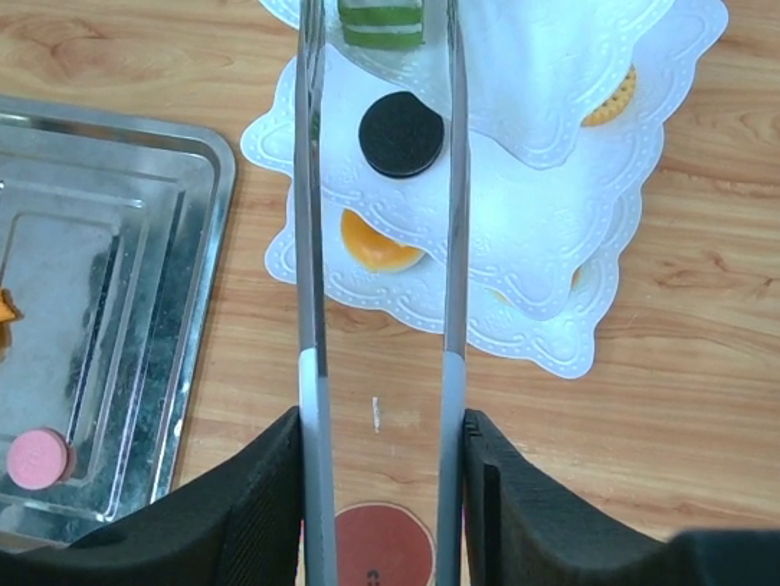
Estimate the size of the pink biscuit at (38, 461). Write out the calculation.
Real size ≈ 4.4 cm
Endpoints: (38, 429), (38, 488)
Size in the image = 488 − 429 = 59 px
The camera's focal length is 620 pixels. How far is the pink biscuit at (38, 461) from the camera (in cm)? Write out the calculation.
Distance from the camera = focal length × real size / size in the image = 620 × 4.4 / 59 = 46.2 cm
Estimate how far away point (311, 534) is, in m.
0.129
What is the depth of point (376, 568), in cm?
44.7
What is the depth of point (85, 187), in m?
0.486
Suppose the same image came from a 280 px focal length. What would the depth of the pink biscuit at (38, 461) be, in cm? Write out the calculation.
Distance from the camera = focal length × real size / size in the image = 280 × 4.4 / 59 = 20.9 cm
